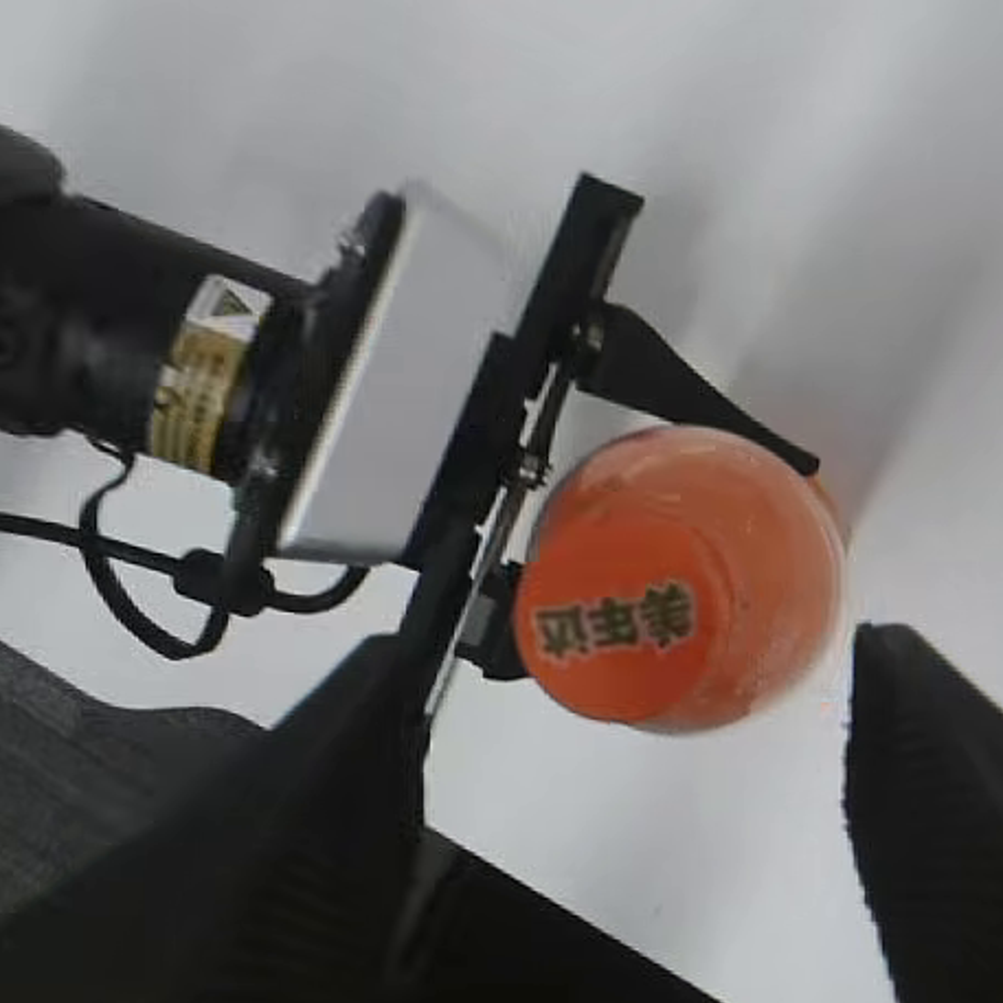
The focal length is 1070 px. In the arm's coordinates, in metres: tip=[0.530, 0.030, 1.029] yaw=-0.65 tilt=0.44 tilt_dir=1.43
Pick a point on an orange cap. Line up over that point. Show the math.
Orange cap: at (624, 609)
Where the gripper would land: (674, 670)
Gap right in the image: about -0.007 m
Gap up in the image: about 0.007 m
Image right, in the arm's axes = (cos(yaw), sin(yaw)) = (cos(-0.65), sin(-0.65)) = (0.796, -0.605)
Image up, in the arm's axes = (-sin(yaw), cos(yaw)) = (0.605, 0.796)
Move = gap right * image right + gap up * image up = -0.007 * (0.796, -0.605) + 0.007 * (0.605, 0.796) = (-0.001, 0.010) m
Target = tip + move = (0.530, 0.030) + (-0.001, 0.010) = (0.529, 0.040) m
Length of the move = sqrt((-0.001)^2 + 0.010^2) = 0.010 m
Lined up already (within 0.02 m)? 0.010 < 0.02, so yes
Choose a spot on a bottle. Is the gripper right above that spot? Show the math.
Bottle: at (685, 560)
Where the gripper would land: (674, 670)
Gap right in the image: about 0.001 m
Gap up in the image: about 0.013 m
Image right, in the arm's axes = (cos(yaw), sin(yaw)) = (cos(-0.65), sin(-0.65)) = (0.796, -0.605)
Image up, in the arm's axes = (-sin(yaw), cos(yaw)) = (0.605, 0.796)
Move = gap right * image right + gap up * image up = 0.001 * (0.796, -0.605) + 0.013 * (0.605, 0.796) = (0.009, 0.010) m
Target = tip + move = (0.530, 0.030) + (0.009, 0.010) = (0.539, 0.040) m
Length of the move = sqrt(0.009^2 + 0.010^2) = 0.013 m
Lined up (within 0.02 m)? 0.013 < 0.02, so yes
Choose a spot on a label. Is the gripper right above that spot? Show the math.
Label: at (229, 308)
Where the gripper would land: (674, 670)
Gap right in the image: about -0.120 m
Gap up in the image: about 0.061 m
Image right, in the arm's axes = (cos(yaw), sin(yaw)) = (cos(-0.65), sin(-0.65)) = (0.796, -0.605)
Image up, in the arm's axes = (-sin(yaw), cos(yaw)) = (0.605, 0.796)
Move = gap right * image right + gap up * image up = -0.120 * (0.796, -0.605) + 0.061 * (0.605, 0.796) = (-0.059, 0.121) m
Target = tip + move = (0.530, 0.030) + (-0.059, 0.121) = (0.471, 0.151) m
Length of the move = sqrt((-0.059)^2 + 0.121^2) = 0.135 m
Lined up (within 0.02 m)? 0.135 >= 0.02, so no
